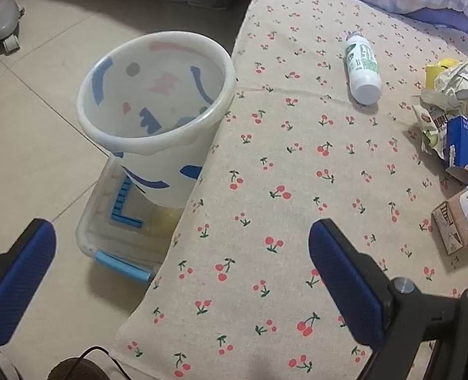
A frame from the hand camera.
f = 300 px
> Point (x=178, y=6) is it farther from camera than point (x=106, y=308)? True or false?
true
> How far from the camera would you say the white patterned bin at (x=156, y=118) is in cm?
47.0 cm
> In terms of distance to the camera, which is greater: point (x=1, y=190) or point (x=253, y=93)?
point (x=1, y=190)
